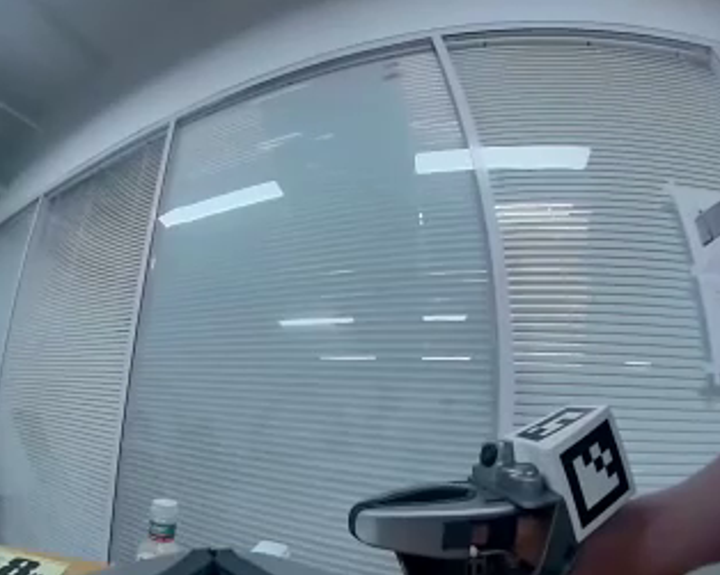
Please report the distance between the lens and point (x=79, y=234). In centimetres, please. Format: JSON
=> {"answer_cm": 137}
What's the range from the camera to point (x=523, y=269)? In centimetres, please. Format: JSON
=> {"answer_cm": 91}
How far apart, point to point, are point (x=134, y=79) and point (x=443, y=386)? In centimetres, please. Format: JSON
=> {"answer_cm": 237}
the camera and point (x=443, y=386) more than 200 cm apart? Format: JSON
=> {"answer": false}
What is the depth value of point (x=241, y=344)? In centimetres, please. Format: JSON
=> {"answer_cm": 95}
